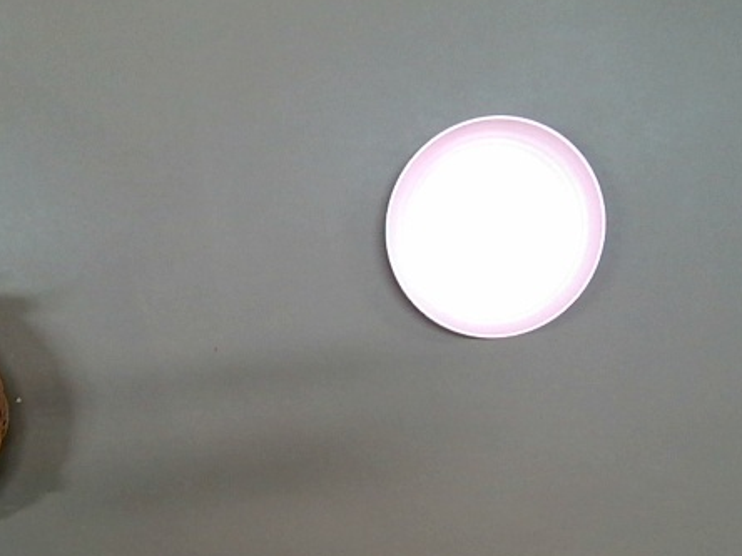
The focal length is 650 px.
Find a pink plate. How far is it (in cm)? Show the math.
Pixel: (497, 214)
Endpoints: (495, 116), (495, 336)
Size in pixels = 336 − 116 = 220 px
True size ≈ 19.7 cm
Depth = focal length × true size / size in pixels = 650 × 19.7 / 220 = 58.2 cm
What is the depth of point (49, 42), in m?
0.594
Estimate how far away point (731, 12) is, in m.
0.558
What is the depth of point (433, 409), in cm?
63.9
